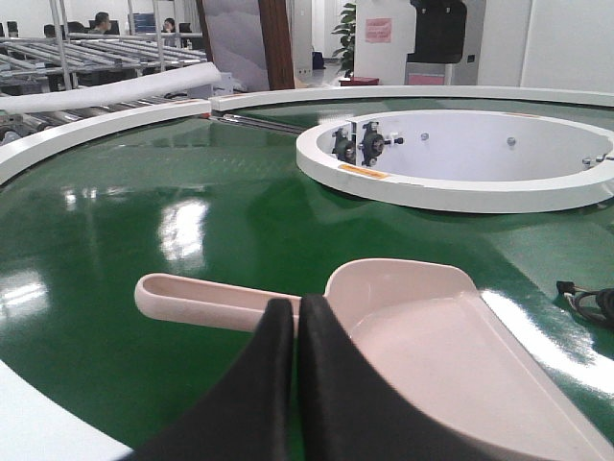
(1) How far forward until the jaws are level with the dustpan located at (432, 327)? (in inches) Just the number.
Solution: 9
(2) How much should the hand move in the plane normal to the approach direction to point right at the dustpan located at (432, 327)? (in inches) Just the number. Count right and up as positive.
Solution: [5, -7]
